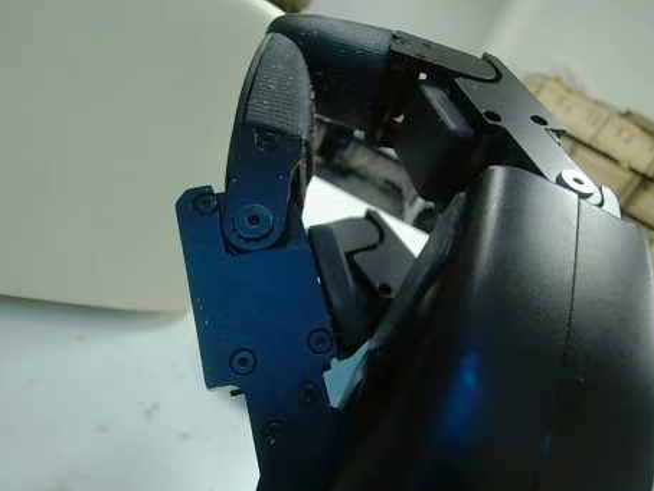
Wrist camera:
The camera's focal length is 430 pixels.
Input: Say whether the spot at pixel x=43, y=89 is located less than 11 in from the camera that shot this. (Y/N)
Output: Y
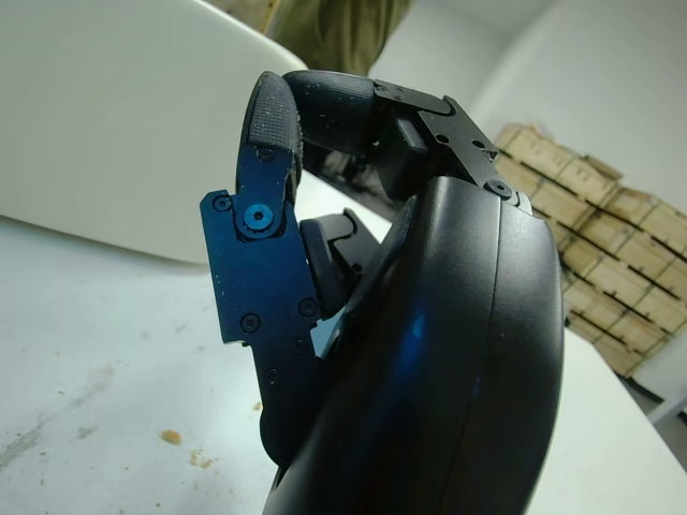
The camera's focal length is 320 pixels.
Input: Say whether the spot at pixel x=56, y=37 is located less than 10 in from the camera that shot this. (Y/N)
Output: Y
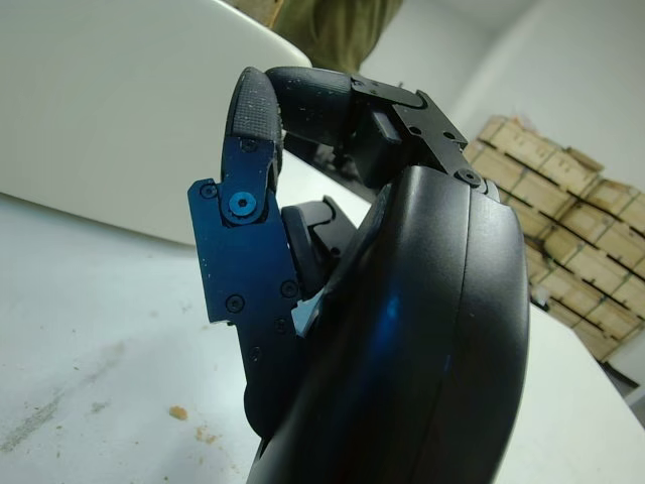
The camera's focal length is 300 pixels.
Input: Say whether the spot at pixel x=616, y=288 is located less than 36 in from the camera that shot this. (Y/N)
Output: N
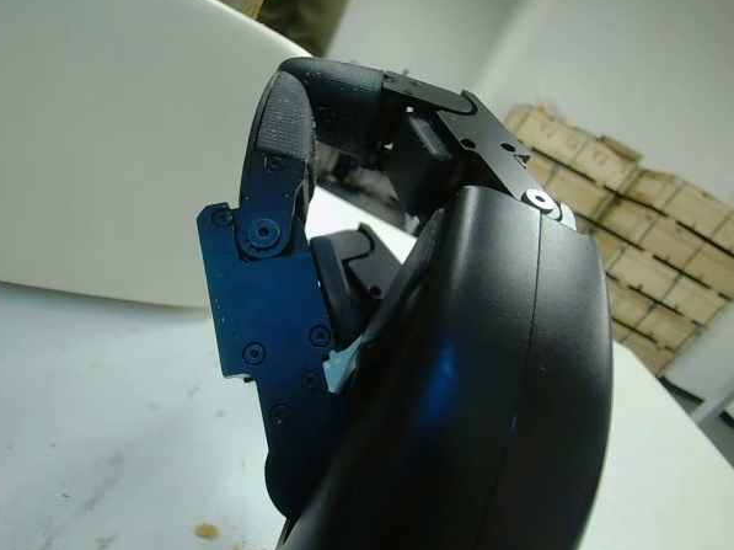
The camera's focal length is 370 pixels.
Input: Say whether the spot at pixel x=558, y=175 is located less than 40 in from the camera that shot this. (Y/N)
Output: N
